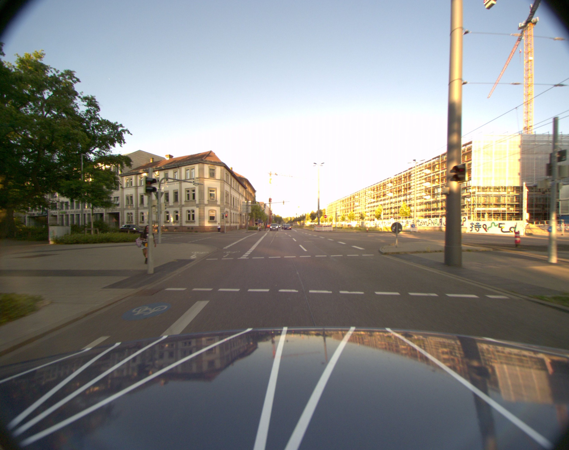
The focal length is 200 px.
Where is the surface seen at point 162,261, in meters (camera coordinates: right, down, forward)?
(-5.68, 1.56, 9.20)

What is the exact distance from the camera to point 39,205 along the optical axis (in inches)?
963

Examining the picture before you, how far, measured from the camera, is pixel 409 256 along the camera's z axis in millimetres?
8927

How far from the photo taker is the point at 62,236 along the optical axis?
636 inches

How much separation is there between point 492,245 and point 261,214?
48.8 metres

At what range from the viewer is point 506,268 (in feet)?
20.8

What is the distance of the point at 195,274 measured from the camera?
6.98 meters

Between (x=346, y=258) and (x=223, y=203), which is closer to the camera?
(x=346, y=258)

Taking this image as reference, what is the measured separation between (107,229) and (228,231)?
793 inches

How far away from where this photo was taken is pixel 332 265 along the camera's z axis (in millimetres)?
7649

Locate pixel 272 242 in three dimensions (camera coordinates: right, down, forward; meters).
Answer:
(-1.15, 1.29, 16.95)

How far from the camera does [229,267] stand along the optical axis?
793 centimetres

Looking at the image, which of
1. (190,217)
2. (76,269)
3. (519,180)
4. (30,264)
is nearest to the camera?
(76,269)

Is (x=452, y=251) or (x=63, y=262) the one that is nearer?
(x=452, y=251)

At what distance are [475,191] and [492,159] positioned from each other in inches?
296

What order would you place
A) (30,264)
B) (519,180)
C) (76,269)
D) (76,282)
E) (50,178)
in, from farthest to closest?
1. (519,180)
2. (50,178)
3. (30,264)
4. (76,269)
5. (76,282)

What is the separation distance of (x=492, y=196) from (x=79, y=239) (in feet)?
235

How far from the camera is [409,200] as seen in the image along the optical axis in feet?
229

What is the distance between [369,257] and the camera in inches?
364

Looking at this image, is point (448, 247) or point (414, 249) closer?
point (448, 247)

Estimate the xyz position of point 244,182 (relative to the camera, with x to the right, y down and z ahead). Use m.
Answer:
(-12.22, -13.32, 59.44)

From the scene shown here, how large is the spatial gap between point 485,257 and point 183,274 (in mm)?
11748

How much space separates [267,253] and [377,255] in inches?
221
